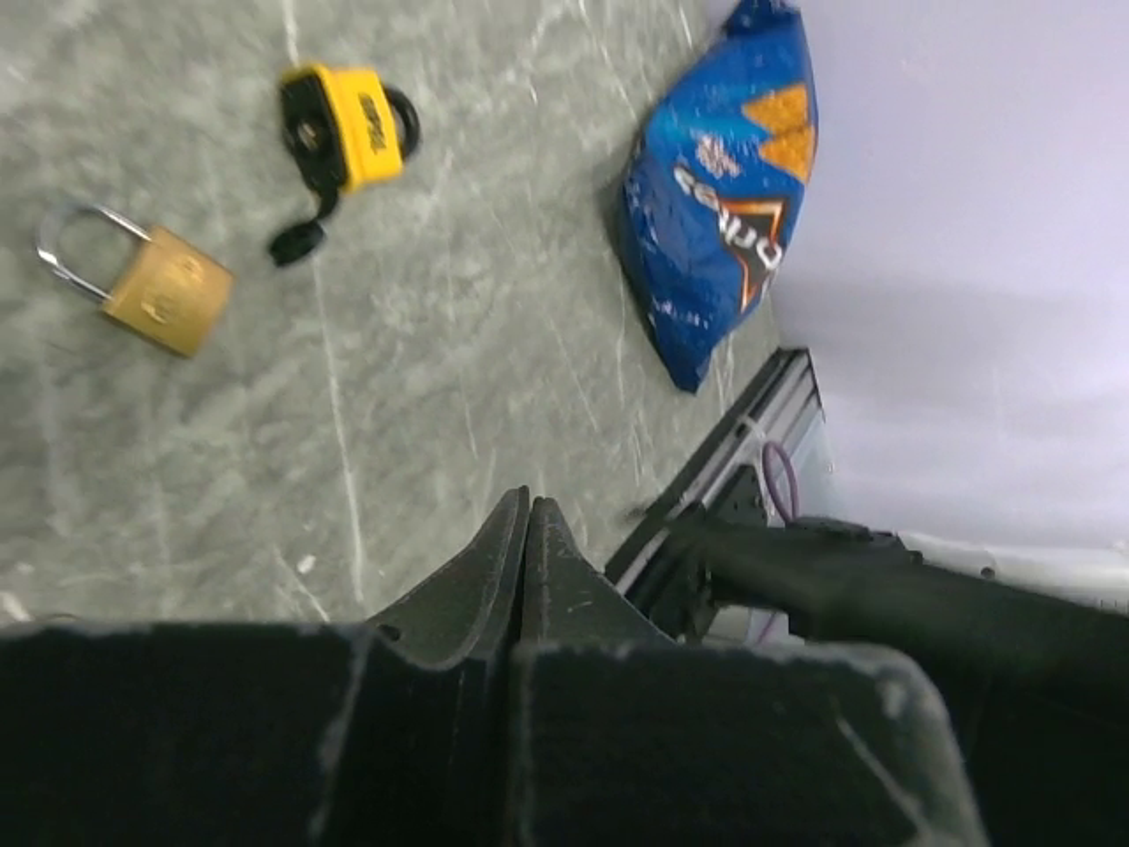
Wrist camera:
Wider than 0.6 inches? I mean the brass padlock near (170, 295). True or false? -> True.
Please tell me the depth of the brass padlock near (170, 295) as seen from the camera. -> Approx. 0.237 meters.
